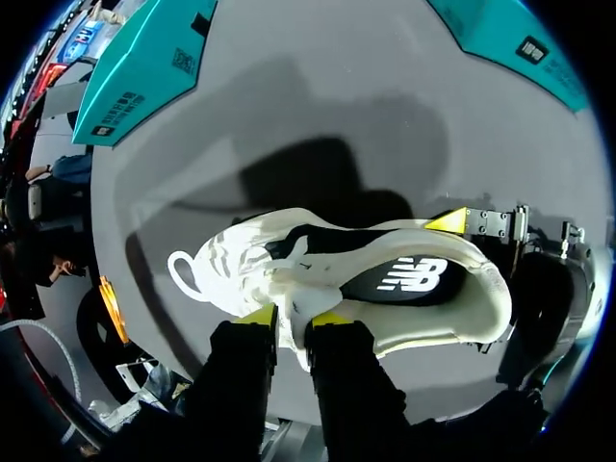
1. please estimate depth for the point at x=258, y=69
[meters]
approximately 0.203 m
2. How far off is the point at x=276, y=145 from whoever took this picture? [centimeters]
approximately 21.0 cm
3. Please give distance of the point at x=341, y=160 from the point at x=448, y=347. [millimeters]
approximately 267 mm
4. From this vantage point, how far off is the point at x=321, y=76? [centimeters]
approximately 18.3 cm
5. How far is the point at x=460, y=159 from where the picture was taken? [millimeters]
approximately 152 mm
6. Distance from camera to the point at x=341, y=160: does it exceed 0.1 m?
yep
